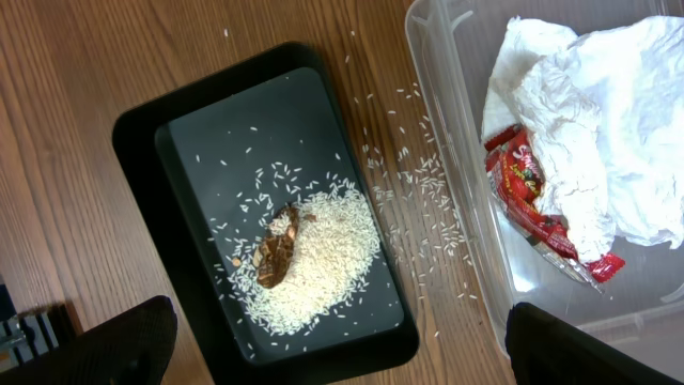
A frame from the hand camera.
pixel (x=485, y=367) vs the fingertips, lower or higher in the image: Lower.
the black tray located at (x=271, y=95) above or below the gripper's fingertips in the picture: Above.
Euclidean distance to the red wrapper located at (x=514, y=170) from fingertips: 9 inches.
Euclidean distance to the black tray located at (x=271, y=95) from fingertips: 10 inches.
